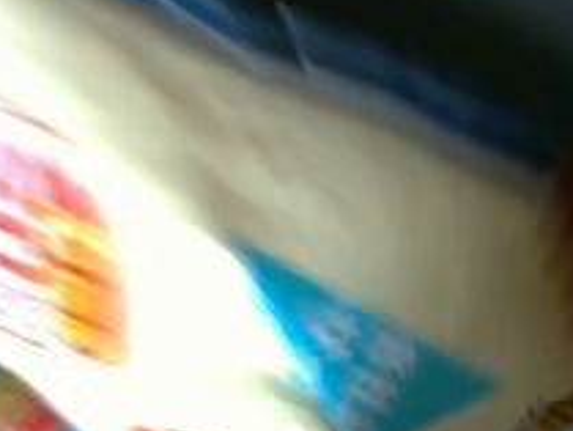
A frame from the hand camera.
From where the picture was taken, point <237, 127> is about 130 millimetres away.
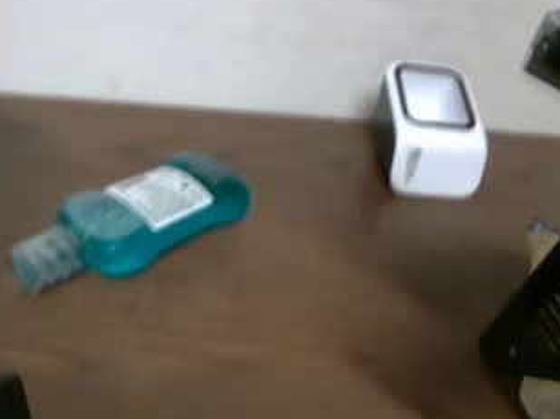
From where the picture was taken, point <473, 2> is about 603 millimetres away.
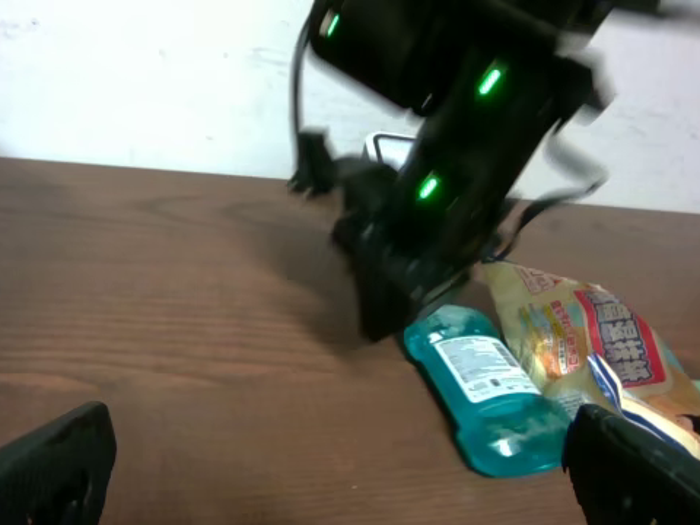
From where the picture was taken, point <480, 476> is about 296 millimetres away.
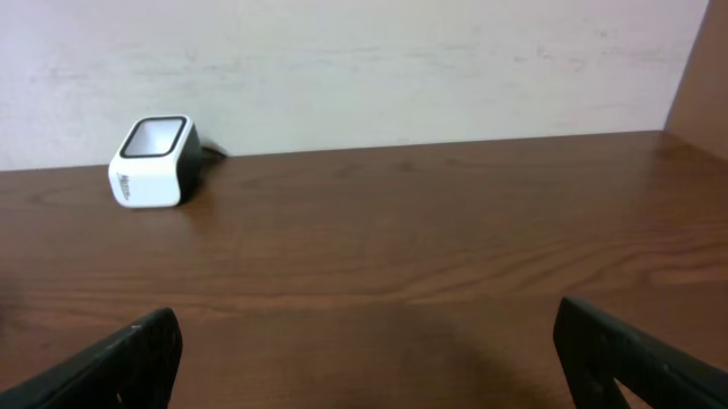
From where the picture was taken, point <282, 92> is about 556 millimetres away.
